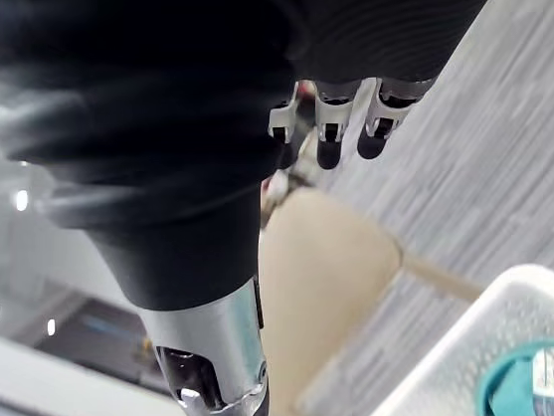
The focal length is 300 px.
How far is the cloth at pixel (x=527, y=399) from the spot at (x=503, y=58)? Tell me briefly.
roughly 113.7 centimeters
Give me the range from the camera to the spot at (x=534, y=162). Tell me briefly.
About 83.5 centimeters from the camera.
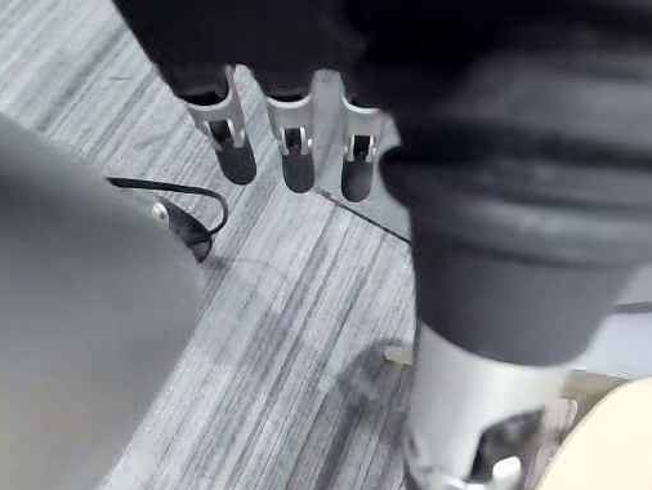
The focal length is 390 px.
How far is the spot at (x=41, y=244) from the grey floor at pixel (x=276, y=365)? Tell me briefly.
roughly 50.9 centimeters
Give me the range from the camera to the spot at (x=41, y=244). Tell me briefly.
About 11.0 centimeters from the camera.
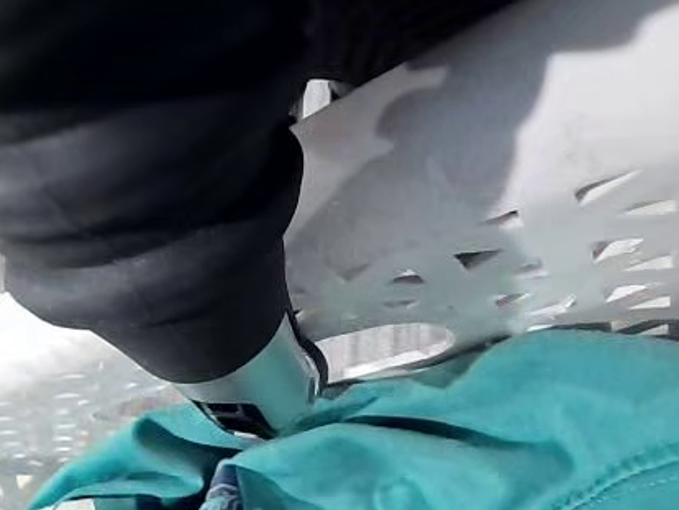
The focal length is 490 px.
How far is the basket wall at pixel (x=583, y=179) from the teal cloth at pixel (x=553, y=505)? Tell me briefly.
roughly 7.6 centimeters
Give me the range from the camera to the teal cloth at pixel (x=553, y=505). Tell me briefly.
About 11.3 centimeters from the camera.
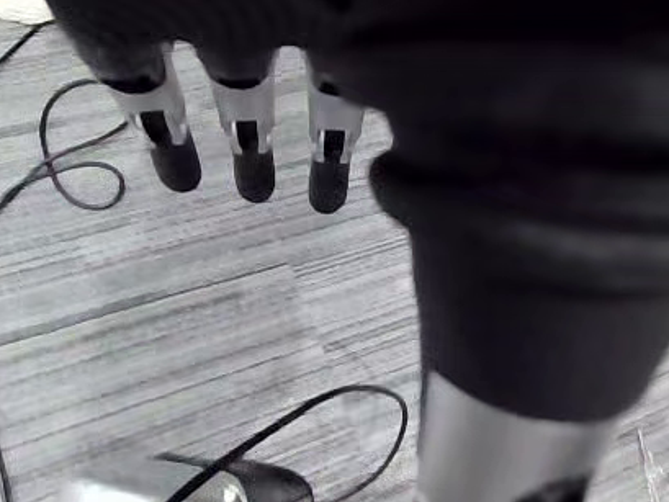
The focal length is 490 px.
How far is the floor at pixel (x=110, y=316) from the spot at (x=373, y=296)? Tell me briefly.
roughly 32.2 centimeters
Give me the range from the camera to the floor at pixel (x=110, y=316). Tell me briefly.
About 56.7 centimeters from the camera.
